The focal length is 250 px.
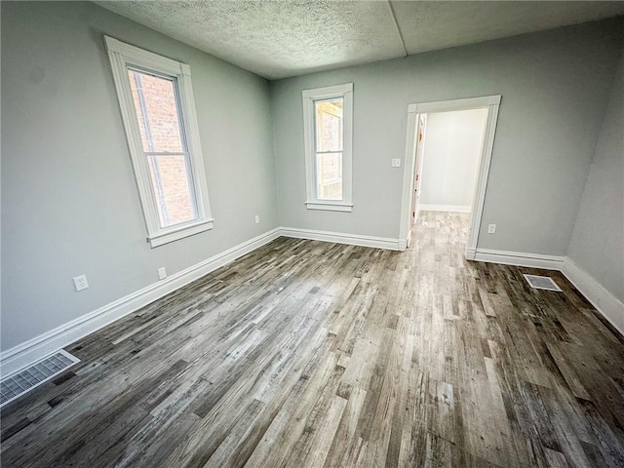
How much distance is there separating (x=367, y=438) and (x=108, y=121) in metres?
3.00

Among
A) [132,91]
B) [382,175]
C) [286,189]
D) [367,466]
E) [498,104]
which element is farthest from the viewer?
[286,189]

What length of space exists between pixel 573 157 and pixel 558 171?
18 cm

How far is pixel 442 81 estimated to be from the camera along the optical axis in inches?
120

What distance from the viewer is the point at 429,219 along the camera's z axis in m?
5.54

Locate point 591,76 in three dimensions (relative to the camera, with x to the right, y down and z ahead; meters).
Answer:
(2.85, -1.61, 2.51)

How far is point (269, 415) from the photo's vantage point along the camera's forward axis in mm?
1408

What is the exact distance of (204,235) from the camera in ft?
10.3

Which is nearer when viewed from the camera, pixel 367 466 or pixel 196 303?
pixel 367 466

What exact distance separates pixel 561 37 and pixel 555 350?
10.0ft

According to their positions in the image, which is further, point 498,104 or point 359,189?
point 359,189

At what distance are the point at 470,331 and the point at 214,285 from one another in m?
2.64

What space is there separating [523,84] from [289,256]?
3505 millimetres

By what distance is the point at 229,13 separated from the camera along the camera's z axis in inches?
83.0

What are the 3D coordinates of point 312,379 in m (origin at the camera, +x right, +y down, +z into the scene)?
(0.00, 0.97, 1.63)

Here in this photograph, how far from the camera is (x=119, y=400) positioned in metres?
1.54

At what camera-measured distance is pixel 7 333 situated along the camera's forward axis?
5.61 feet

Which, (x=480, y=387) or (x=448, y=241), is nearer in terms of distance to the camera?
(x=480, y=387)

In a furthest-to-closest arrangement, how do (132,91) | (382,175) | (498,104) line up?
(382,175) → (498,104) → (132,91)

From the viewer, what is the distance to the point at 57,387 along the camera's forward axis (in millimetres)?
1639

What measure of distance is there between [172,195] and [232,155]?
104cm

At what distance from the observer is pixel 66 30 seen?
1832 millimetres

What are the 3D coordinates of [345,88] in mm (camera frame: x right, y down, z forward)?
(483, -2095, 3533)
